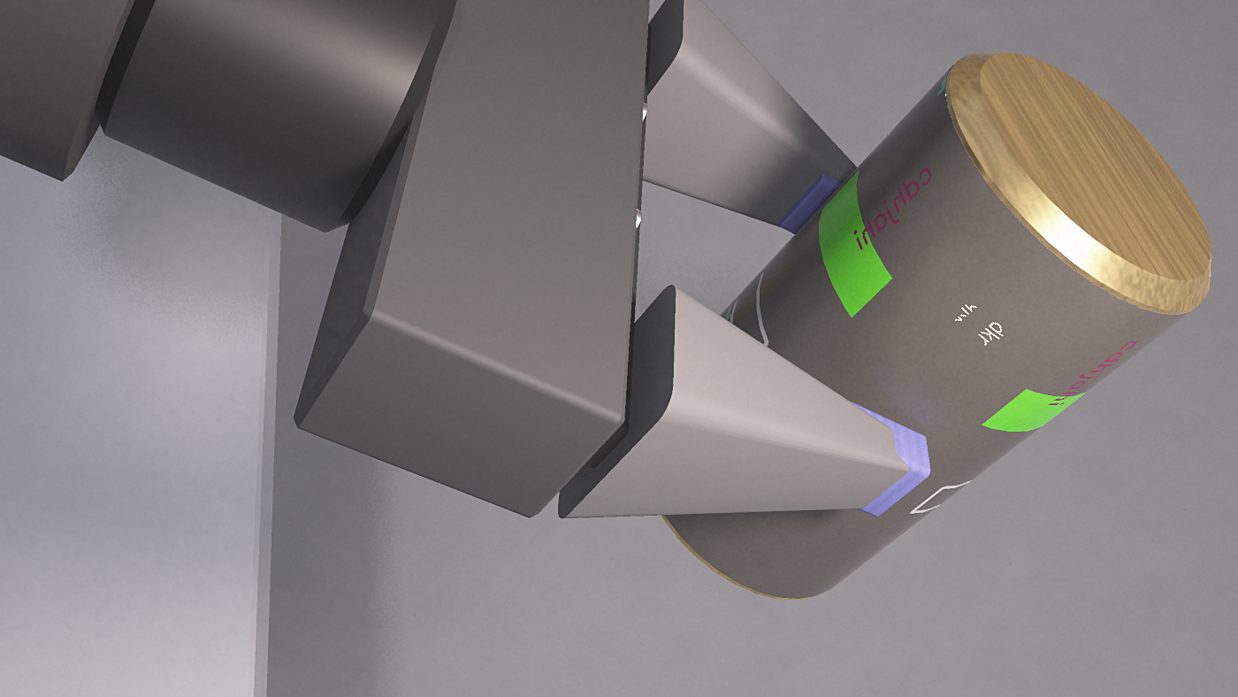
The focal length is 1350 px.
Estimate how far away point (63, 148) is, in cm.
22.1
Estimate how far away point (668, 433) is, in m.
0.223
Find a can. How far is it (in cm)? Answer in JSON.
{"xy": [964, 295], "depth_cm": 24.9}
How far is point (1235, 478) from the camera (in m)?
1.362
